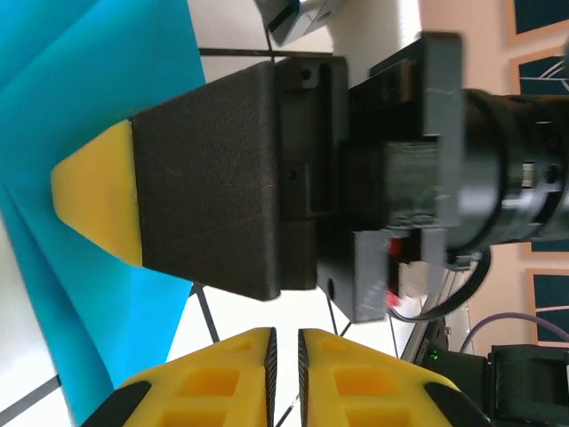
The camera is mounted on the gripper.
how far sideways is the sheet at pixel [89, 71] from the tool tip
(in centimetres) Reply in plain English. Close to 7.0 centimeters left.
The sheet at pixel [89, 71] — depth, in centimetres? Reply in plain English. Roughly 12.2 centimeters from the viewpoint.
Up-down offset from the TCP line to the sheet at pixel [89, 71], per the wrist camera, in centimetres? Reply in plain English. That's 6.3 centimeters up, gripper frame.
